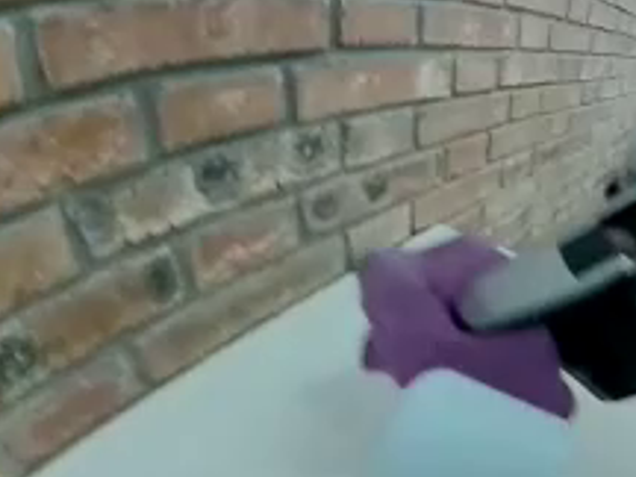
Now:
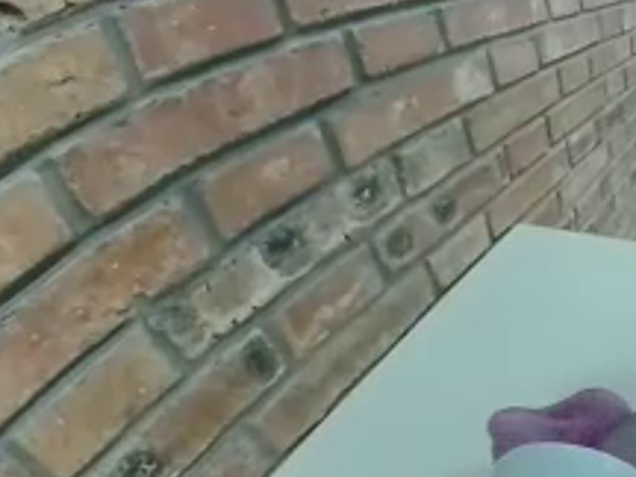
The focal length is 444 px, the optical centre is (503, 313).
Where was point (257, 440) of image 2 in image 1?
[135, 361]
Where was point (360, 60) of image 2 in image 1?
[339, 26]
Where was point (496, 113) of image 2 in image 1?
[446, 115]
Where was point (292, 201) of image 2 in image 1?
[237, 135]
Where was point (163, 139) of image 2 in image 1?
[139, 37]
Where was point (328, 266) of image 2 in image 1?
[253, 208]
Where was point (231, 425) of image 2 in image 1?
[114, 338]
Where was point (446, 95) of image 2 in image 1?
[406, 84]
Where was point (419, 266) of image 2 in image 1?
[337, 235]
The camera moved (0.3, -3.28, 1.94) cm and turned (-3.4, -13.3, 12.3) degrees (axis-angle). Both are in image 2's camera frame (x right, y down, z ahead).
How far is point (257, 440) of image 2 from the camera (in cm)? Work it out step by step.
In image 1: (135, 361)
Lens distortion: too large to triangulate
Depth by eye ≈ 33.7 cm
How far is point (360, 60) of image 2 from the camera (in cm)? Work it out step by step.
In image 1: (339, 26)
Lens distortion: too large to triangulate
Depth by eye ≈ 34.6 cm
